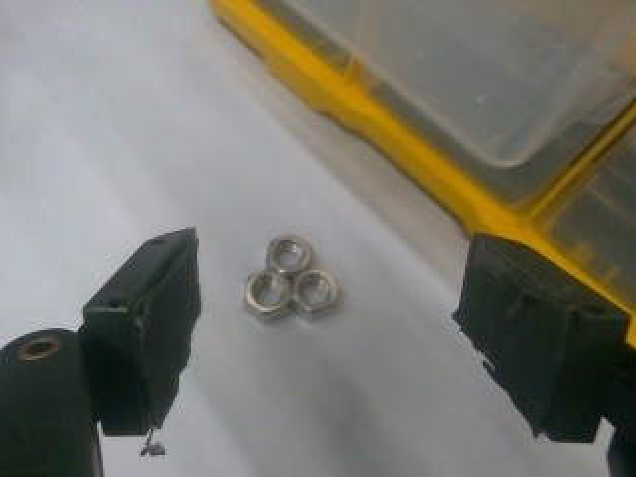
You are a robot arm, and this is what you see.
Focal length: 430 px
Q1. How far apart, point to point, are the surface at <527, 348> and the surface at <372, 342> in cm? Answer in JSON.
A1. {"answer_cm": 12.8}

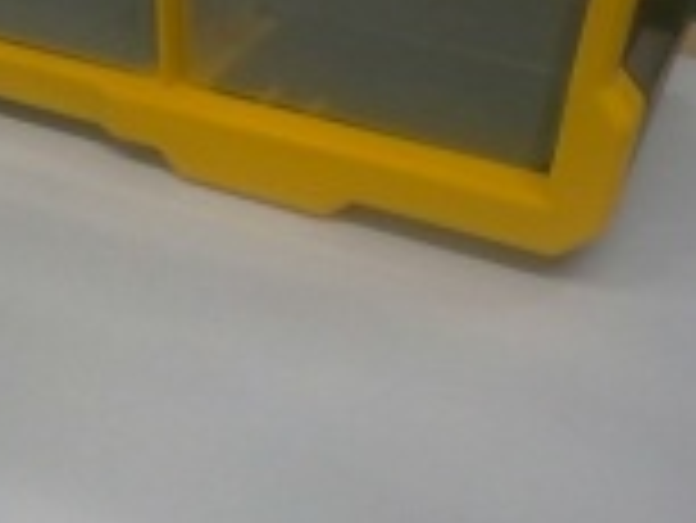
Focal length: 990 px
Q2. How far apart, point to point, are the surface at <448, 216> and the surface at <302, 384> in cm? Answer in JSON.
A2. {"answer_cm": 6.9}

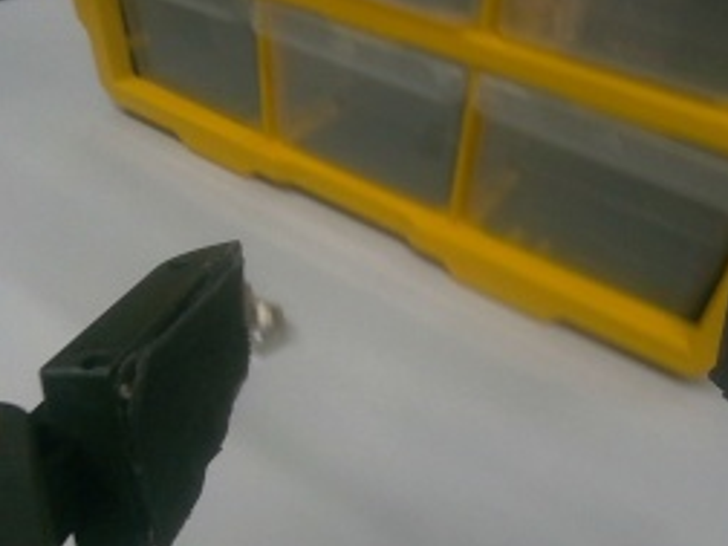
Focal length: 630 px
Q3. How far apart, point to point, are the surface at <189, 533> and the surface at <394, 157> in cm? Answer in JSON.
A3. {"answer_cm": 18.6}

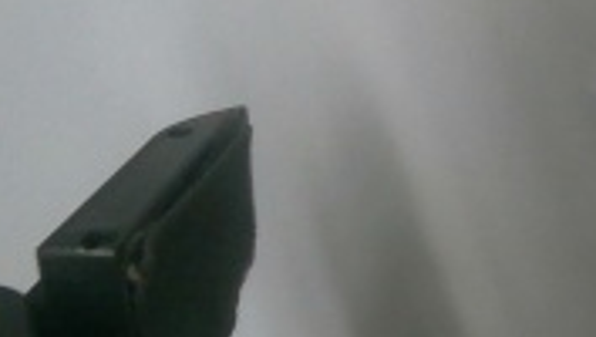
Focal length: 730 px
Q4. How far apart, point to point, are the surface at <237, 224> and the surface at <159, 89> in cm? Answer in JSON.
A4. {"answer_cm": 7.2}

